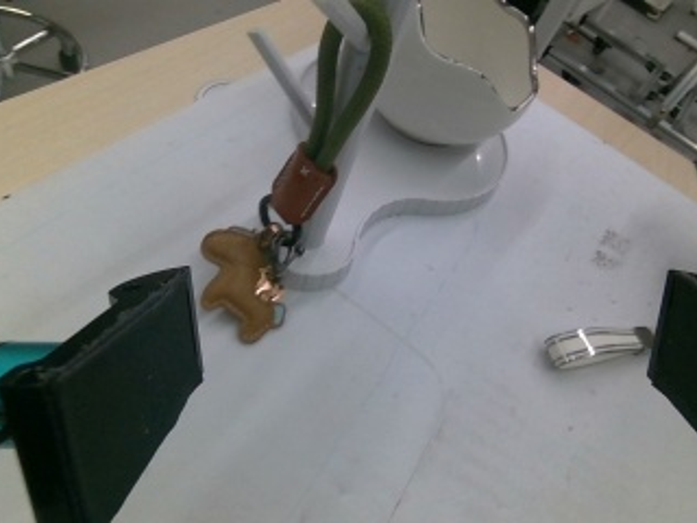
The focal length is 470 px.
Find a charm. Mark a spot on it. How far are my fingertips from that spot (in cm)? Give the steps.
Where the fingertips would meet: at (417, 293), depth ≈ 11.4 cm
Charm: at (242, 288), depth ≈ 23.0 cm
Ahead = object depth - fingertip depth = 23.0 - 11.4 = 11.6 cm
Right of the fingertips ≈ -7.5 cm
Down from the fingertips ≈ 0.6 cm
Distance = √(ahead² + right² + down²) = √(11.6² + (-7.5)² + 0.6²) = 13.8 cm
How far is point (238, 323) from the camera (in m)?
0.235
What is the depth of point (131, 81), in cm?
33.4
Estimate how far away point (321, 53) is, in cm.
16.6
